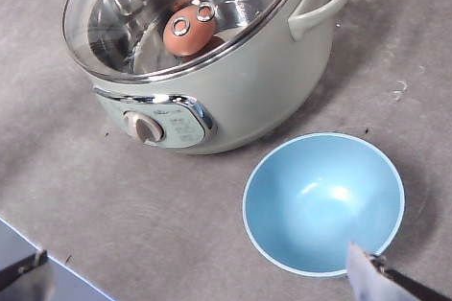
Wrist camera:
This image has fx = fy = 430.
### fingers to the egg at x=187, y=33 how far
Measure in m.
Around 0.346m to the egg at x=187, y=33.

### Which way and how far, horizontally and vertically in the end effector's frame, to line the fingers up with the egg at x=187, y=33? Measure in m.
Shift 0.016m to the left and 0.052m up.

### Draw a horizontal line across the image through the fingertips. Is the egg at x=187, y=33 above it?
Yes.

